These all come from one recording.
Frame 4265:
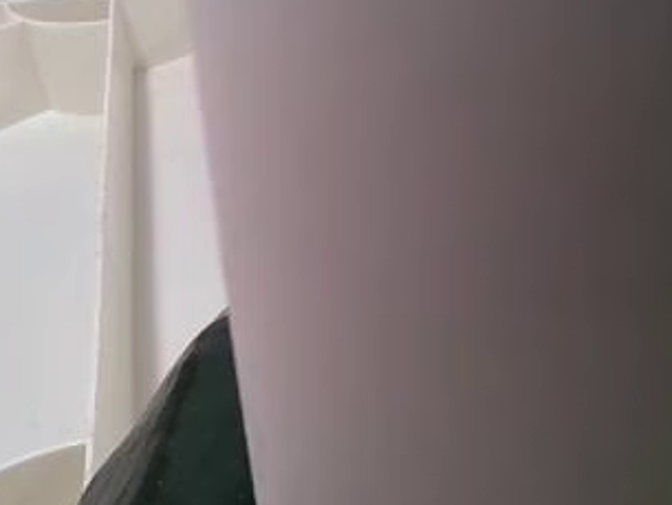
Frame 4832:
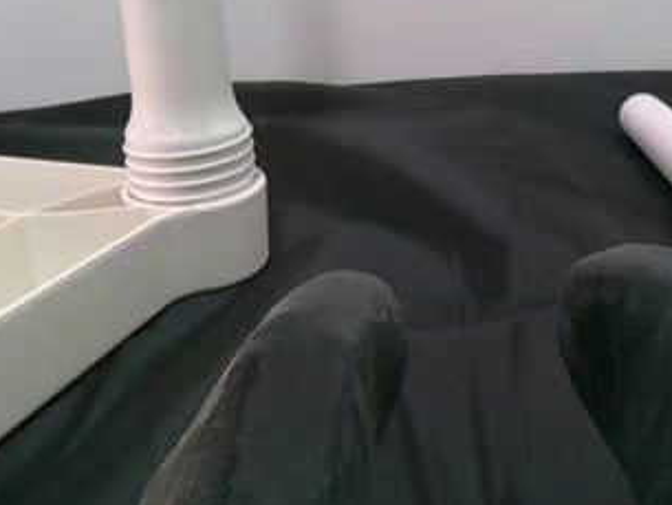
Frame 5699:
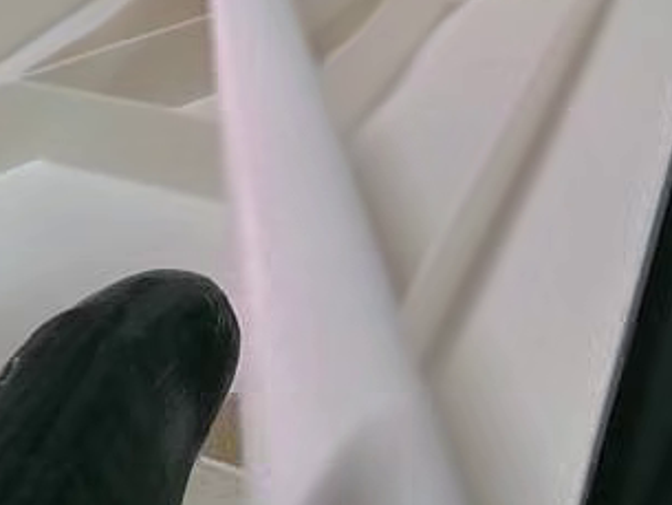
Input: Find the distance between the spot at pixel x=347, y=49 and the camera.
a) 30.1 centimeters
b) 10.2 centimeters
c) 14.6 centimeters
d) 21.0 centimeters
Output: a)
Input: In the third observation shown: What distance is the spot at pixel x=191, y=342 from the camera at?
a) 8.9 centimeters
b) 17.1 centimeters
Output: a)
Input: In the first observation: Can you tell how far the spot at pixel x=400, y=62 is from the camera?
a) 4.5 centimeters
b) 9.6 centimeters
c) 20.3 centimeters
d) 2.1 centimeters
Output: a)
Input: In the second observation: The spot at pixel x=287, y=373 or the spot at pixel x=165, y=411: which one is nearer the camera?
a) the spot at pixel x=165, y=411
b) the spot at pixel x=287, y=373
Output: b)
